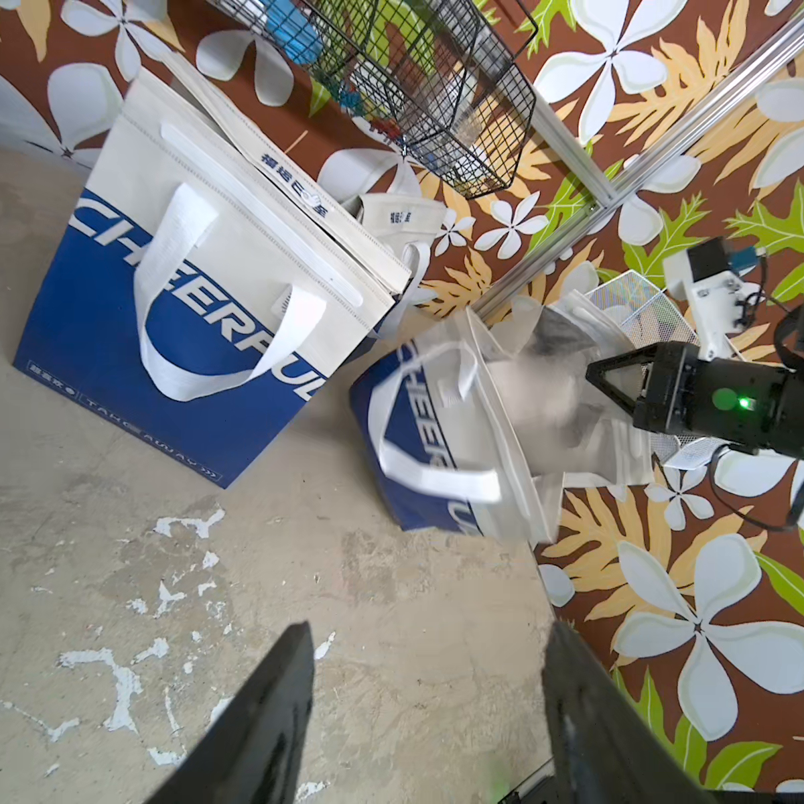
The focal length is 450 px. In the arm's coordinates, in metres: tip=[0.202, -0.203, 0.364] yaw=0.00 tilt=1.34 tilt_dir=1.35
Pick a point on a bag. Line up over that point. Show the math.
Bag: at (199, 219)
Going straight down, the gripper lands at: (37, 797)
Gap right in the picture: about -0.090 m (measured parallel to the ground, though from here the point appears right of the landing spot)
Gap up in the picture: about 0.242 m
Picture right, in the arm's axes = (cos(yaw), sin(yaw)) = (cos(0.00), sin(0.00)) = (1.000, 0.000)
Picture up, in the arm's axes = (-sin(yaw), cos(yaw)) = (0.000, 1.000)
Move = gap right * picture right + gap up * picture up = -0.090 * (1.000, 0.000) + 0.242 * (0.000, 1.000) = (-0.090, 0.242) m
New position = tip + move = (0.202, -0.203) + (-0.090, 0.242) = (0.112, 0.039) m
Length of the move = sqrt((-0.090)^2 + 0.242^2) = 0.258 m
Lined up to begin with (within 0.02 m)? 0.258 >= 0.02, so no
